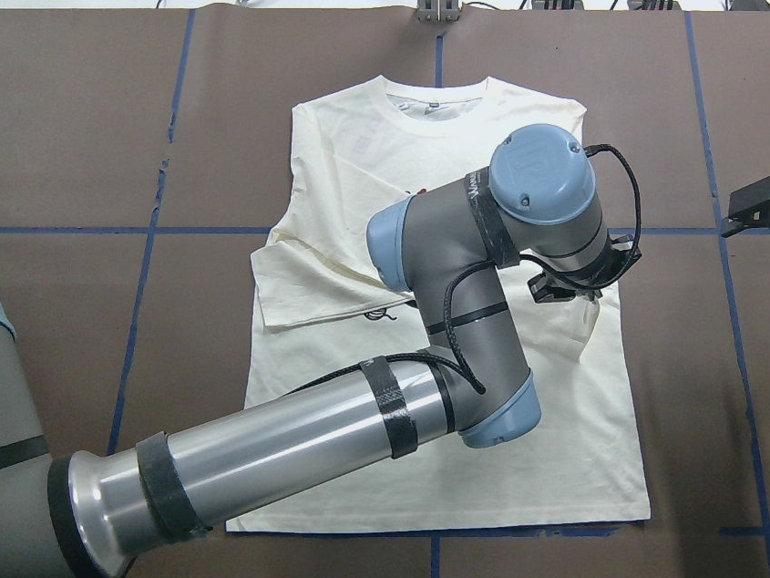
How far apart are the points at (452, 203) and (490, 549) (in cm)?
44.1
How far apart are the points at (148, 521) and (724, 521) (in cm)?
63.6
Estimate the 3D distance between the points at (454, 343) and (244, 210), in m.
0.514
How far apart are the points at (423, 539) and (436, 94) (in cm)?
64.0
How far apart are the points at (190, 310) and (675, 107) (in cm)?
77.1
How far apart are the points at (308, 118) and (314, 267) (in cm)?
24.3
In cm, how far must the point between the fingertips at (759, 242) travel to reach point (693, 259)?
19.0
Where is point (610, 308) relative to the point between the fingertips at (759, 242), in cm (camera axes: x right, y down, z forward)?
-12.6, 7.3, 15.3
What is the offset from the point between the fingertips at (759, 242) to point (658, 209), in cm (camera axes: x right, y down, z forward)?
-4.2, -6.9, 21.6
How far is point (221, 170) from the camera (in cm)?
93.2
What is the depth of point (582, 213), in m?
0.511
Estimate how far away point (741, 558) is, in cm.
75.4
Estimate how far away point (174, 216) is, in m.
0.900
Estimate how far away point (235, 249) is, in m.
0.888
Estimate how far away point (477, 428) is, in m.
0.522
